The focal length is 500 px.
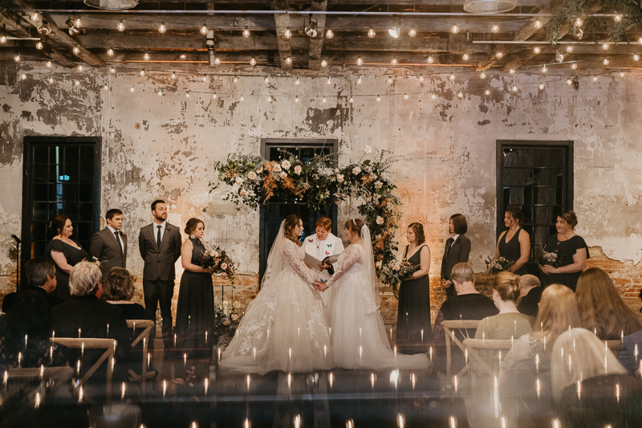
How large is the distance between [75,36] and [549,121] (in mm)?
7128

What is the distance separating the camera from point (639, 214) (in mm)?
8117

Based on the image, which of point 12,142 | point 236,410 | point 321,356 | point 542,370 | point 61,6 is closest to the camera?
point 542,370

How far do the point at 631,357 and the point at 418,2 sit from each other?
422cm

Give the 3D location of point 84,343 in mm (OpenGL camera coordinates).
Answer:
(-1591, -870, -3395)

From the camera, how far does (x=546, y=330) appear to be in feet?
10.5

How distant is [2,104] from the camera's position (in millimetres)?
7777

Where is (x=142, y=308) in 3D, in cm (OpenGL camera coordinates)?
(-155, -82, -439)

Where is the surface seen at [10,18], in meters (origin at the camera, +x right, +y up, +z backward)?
(-3.41, 2.14, -5.53)

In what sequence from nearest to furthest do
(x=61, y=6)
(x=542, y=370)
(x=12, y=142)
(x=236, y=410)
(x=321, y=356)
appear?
(x=542, y=370) → (x=236, y=410) → (x=321, y=356) → (x=61, y=6) → (x=12, y=142)

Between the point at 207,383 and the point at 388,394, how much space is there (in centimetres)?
165

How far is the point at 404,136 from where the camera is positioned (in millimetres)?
8031

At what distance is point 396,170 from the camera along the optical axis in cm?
799

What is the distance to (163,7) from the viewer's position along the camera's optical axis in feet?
20.8

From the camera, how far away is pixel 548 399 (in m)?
3.31

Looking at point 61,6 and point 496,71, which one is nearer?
point 61,6

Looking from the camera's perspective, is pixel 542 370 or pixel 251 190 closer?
pixel 542 370

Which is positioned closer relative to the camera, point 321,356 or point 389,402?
point 389,402

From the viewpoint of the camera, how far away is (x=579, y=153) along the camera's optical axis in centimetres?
812

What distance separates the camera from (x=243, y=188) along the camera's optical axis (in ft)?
22.7

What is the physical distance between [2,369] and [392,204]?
18.0ft

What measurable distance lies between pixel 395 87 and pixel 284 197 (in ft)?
8.83

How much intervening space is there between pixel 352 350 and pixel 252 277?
2.95m
